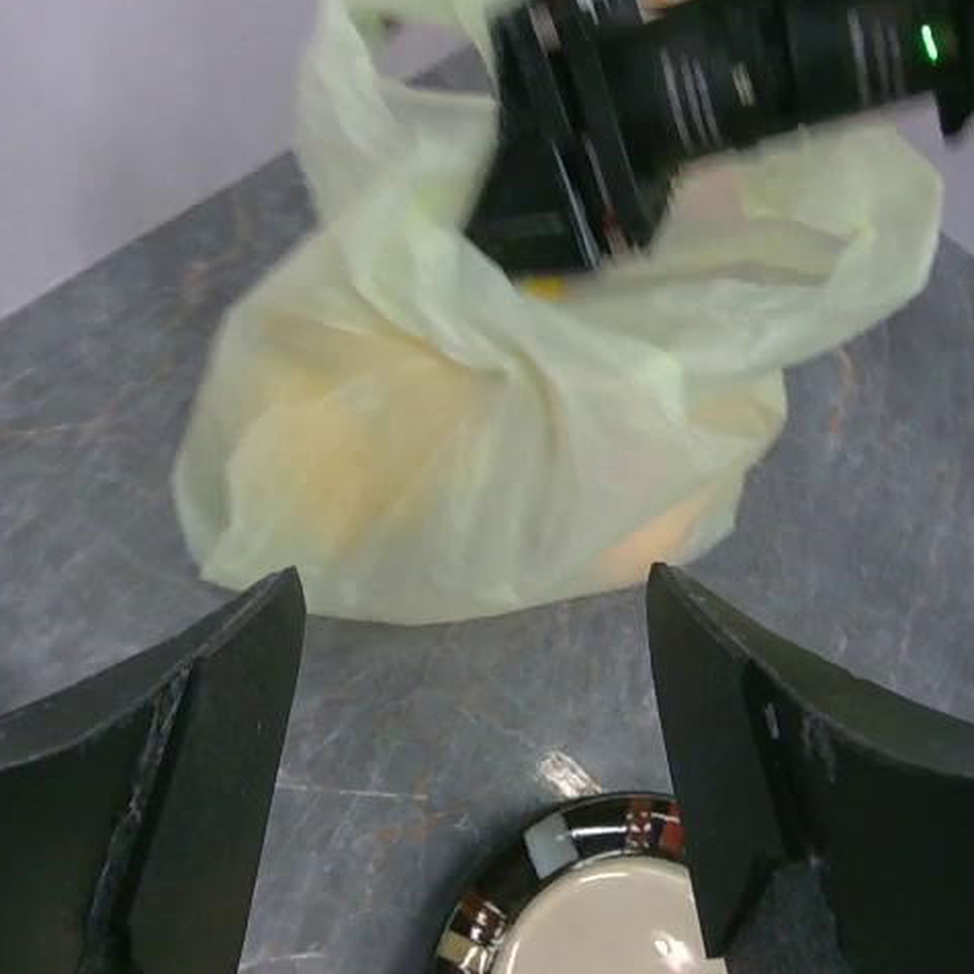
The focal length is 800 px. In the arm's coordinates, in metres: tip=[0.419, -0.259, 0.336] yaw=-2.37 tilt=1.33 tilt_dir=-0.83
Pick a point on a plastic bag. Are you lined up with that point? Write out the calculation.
Plastic bag: at (436, 436)
Spot straight below the gripper: (412, 773)
Error right in the image ≈ 0.002 m
Error up in the image ≈ 0.133 m
Image right, in the arm's axes = (cos(yaw), sin(yaw)) = (cos(-2.37), sin(-2.37)) = (-0.717, -0.697)
Image up, in the arm's axes = (-sin(yaw), cos(yaw)) = (0.697, -0.717)
Move = error right × image right + error up × image up = 0.002 × (-0.717, -0.697) + 0.133 × (0.697, -0.717) = (0.091, -0.097) m
Goal = tip + move = (0.419, -0.259) + (0.091, -0.097) = (0.510, -0.356) m
Length of the move = √(0.091² + (-0.097)²) = 0.133 m
Lined up (within 0.02 m)? 0.133 ≥ 0.02, so no
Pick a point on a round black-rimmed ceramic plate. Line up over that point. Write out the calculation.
Round black-rimmed ceramic plate: at (590, 893)
Spot straight below the gripper: (412, 773)
Error right in the image ≈ 0.094 m
Error up in the image ≈ -0.060 m
Image right, in the arm's axes = (cos(yaw), sin(yaw)) = (cos(-2.37), sin(-2.37)) = (-0.717, -0.697)
Image up, in the arm's axes = (-sin(yaw), cos(yaw)) = (0.697, -0.717)
Move = error right × image right + error up × image up = 0.094 × (-0.717, -0.697) + (-0.060) × (0.697, -0.717) = (-0.109, -0.022) m
Goal = tip + move = (0.419, -0.259) + (-0.109, -0.022) = (0.310, -0.281) m
Length of the move = √((-0.109)² + (-0.022)²) = 0.111 m
Already lined up (within 0.02 m)? 0.111 ≥ 0.02, so no
